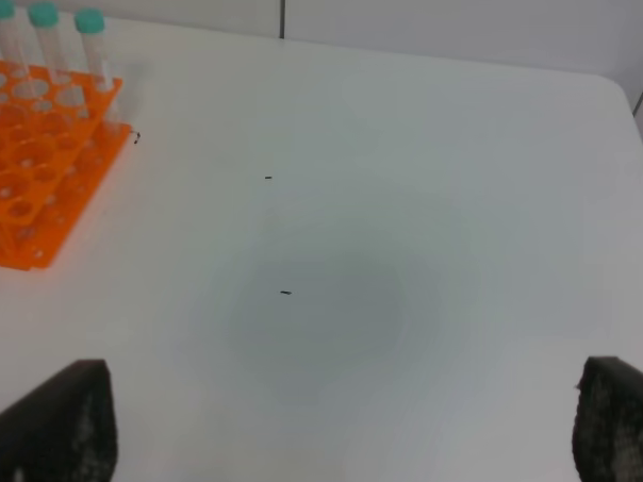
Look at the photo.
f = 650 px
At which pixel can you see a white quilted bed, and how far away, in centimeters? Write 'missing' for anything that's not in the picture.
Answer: missing
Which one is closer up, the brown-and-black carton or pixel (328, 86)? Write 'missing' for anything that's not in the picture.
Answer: missing
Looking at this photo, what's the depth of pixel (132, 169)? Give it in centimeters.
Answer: It's roughly 54.1 cm from the lens.
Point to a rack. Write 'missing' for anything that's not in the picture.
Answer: (37, 185)
